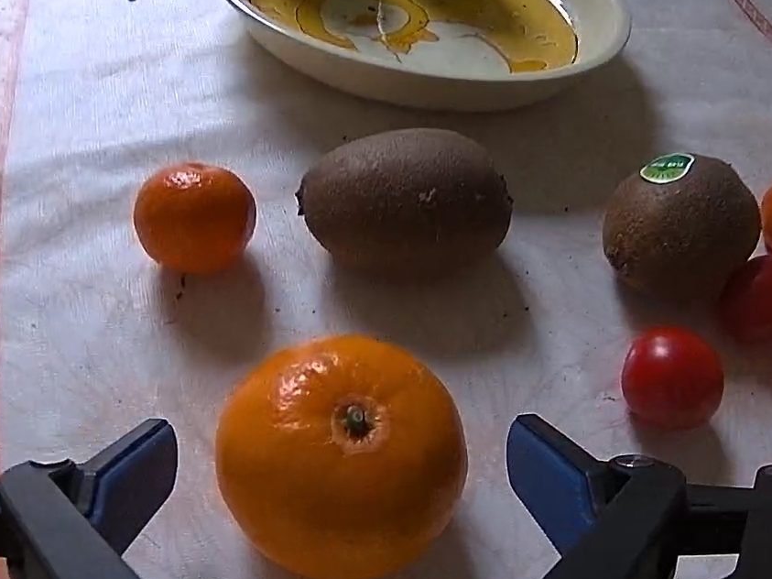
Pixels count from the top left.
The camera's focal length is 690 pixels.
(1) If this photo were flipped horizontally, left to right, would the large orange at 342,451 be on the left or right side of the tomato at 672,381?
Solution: Right.
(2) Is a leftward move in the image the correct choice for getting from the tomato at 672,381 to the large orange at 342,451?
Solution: Yes.
